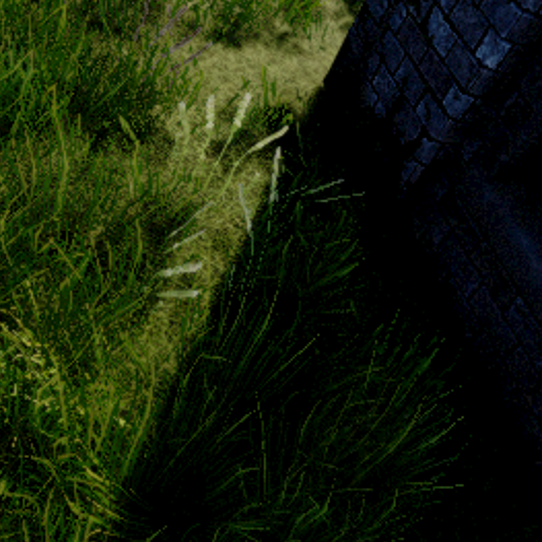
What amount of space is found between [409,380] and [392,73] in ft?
6.93

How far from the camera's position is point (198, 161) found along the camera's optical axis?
394 centimetres

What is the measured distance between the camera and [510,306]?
381 centimetres

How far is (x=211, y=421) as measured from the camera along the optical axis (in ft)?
9.81

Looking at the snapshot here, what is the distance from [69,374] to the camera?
2966 mm

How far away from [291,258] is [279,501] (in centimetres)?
168

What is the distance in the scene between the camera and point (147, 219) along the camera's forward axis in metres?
3.87

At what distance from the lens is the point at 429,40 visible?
4.04 meters

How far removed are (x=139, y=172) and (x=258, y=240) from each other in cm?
72

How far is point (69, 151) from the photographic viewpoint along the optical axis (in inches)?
157

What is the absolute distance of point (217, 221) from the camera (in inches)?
160

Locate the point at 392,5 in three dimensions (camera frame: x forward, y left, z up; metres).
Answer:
(4.64, -0.89, 1.88)

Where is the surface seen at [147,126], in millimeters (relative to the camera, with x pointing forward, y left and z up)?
(4325, 737, 898)

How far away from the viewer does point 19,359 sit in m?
2.95

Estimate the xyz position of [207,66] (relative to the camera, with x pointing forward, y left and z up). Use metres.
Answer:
(5.09, 0.44, 1.52)
